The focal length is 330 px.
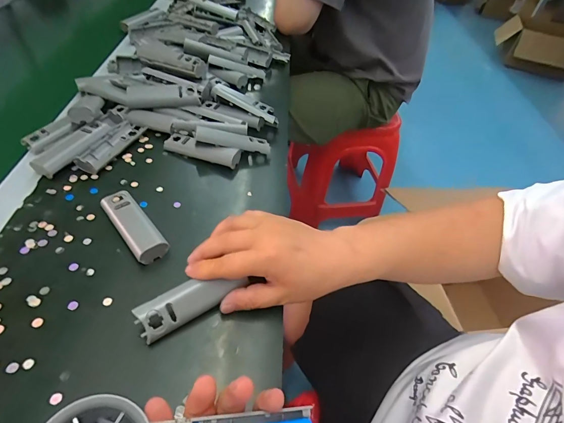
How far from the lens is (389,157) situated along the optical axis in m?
1.26

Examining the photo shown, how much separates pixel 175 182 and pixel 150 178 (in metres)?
0.03

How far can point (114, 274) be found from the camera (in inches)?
13.15

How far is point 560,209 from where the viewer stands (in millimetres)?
304

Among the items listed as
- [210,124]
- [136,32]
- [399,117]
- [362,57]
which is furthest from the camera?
[399,117]

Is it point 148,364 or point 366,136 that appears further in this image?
point 366,136

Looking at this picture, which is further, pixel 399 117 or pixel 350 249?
pixel 399 117

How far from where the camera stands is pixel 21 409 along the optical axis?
9.95 inches

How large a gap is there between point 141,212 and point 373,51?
0.86 m

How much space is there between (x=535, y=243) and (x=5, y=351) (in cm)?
48.6

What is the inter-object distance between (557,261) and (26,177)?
1.908 ft

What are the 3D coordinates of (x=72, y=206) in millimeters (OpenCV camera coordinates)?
(-242, -6, 386)

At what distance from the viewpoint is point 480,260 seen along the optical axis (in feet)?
1.21

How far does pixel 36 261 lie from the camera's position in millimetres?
336

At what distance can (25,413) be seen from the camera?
251 mm

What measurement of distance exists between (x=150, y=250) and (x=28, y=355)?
0.418 ft

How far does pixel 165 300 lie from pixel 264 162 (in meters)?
0.26

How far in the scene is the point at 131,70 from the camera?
23.27 inches

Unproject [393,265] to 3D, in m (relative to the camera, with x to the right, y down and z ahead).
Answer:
(0.118, 0.057, 0.353)

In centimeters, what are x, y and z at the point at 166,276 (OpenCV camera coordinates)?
(-11.9, 6.7, 34.3)

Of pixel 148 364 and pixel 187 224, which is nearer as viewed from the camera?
pixel 148 364

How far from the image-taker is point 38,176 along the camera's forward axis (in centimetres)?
41.0

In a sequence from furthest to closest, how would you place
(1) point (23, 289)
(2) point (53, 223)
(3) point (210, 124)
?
(3) point (210, 124)
(2) point (53, 223)
(1) point (23, 289)
